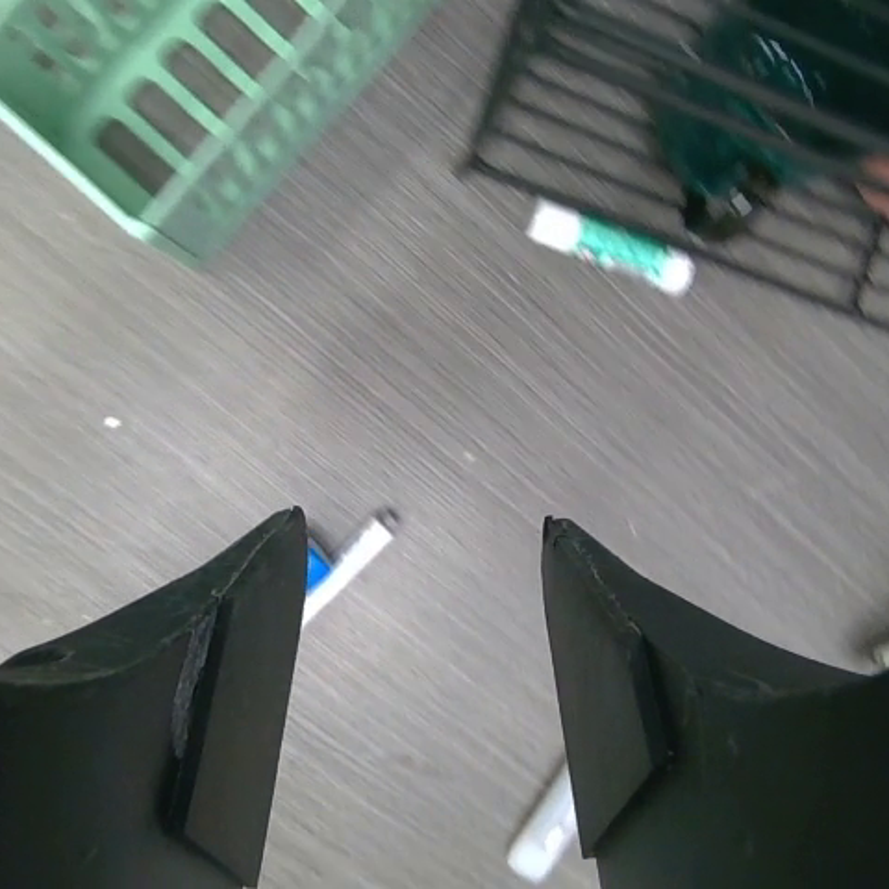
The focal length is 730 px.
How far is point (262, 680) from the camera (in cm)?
10.8
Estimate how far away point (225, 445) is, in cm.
35.1
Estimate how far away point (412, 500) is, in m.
0.365
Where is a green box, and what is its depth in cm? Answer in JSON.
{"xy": [171, 106], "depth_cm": 32.9}
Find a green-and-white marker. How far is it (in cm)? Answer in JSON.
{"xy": [558, 226], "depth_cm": 34.1}
